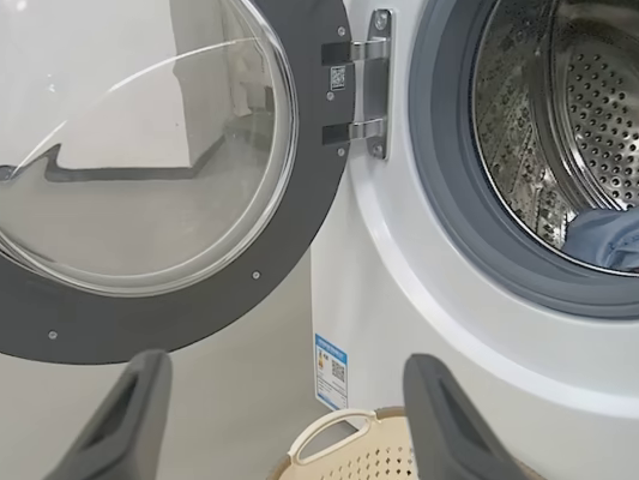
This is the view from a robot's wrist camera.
Straight-line distance, the surface at (550,401) to the surface at (506,249): 5 inches.
The distance of the surface at (391,87) from the surface at (603,379) is about 12 inches.
The surface at (360,468) has a depth from the camera of 23 inches.
The depth of the surface at (391,87) is 22 inches.
From the lens, the surface at (603,379) is about 19 inches away.
Along the camera's viewing axis, the surface at (446,247) is 22 inches out.
Compared with the surface at (550,401), the surface at (553,136) is farther from the lens by 10 inches.
Taking depth into account, the surface at (360,468) and the surface at (553,136) are 18 inches apart.
